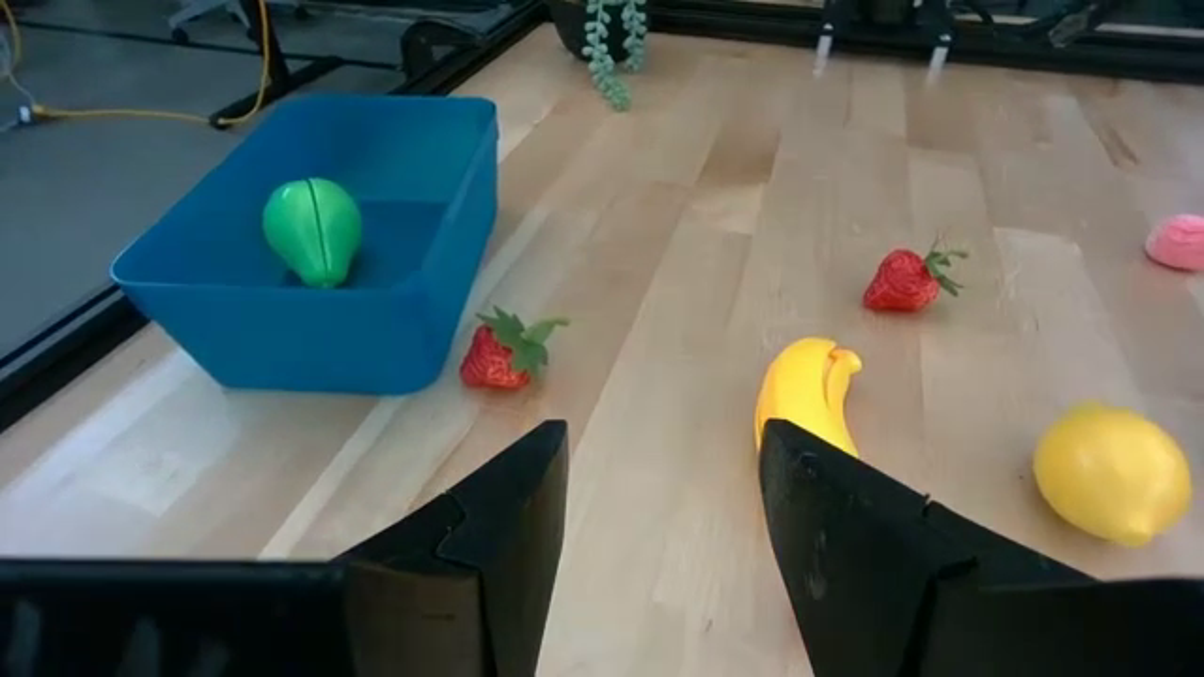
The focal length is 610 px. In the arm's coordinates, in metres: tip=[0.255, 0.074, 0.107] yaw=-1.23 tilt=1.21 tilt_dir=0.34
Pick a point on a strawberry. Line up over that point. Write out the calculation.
Strawberry: pixel (508, 354)
Going straight down, the gripper lands: below the picture
Offset right in the picture ≈ -0.053 m
Offset up in the picture ≈ 0.124 m
Picture right, in the arm's axes = (cos(yaw), sin(yaw)) = (cos(-1.23), sin(-1.23)) = (0.334, -0.942)
Picture up, in the arm's axes = (-sin(yaw), cos(yaw)) = (0.942, 0.334)
Move = offset right × picture right + offset up × picture up = -0.053 × (0.334, -0.942) + 0.124 × (0.942, 0.334) = (0.099, 0.091) m
New position = tip + move = (0.255, 0.074) + (0.099, 0.091) = (0.354, 0.165) m
Length of the move = √(0.099² + 0.091²) = 0.134 m
Lined up already (within 0.02 m)? 0.134 ≥ 0.02, so no
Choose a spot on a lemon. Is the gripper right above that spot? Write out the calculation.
Lemon: pixel (1110, 463)
Going straight down, the gripper lands: below the picture
Offset right in the picture ≈ 0.161 m
Offset up in the picture ≈ 0.060 m
Picture right, in the arm's axes = (cos(yaw), sin(yaw)) = (cos(-1.23), sin(-1.23)) = (0.334, -0.942)
Picture up, in the arm's axes = (-sin(yaw), cos(yaw)) = (0.942, 0.334)
Move = offset right × picture right + offset up × picture up = 0.161 × (0.334, -0.942) + 0.060 × (0.942, 0.334) = (0.110, -0.132) m
New position = tip + move = (0.255, 0.074) + (0.110, -0.132) = (0.365, -0.058) m
Length of the move = √(0.110² + (-0.132)²) = 0.172 m
Lined up (within 0.02 m)? 0.172 ≥ 0.02, so no
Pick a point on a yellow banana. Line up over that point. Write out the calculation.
Yellow banana: pixel (813, 369)
Going straight down, the gripper lands: below the picture
Offset right in the picture ≈ 0.072 m
Offset up in the picture ≈ 0.108 m
Picture right, in the arm's axes = (cos(yaw), sin(yaw)) = (cos(-1.23), sin(-1.23)) = (0.334, -0.942)
Picture up, in the arm's axes = (-sin(yaw), cos(yaw)) = (0.942, 0.334)
Move = offset right × picture right + offset up × picture up = 0.072 × (0.334, -0.942) + 0.108 × (0.942, 0.334) = (0.126, -0.032) m
New position = tip + move = (0.255, 0.074) + (0.126, -0.032) = (0.381, 0.042) m
Length of the move = √(0.126² + (-0.032)²) = 0.130 m
Lined up already (within 0.02 m)? 0.130 ≥ 0.02, so no
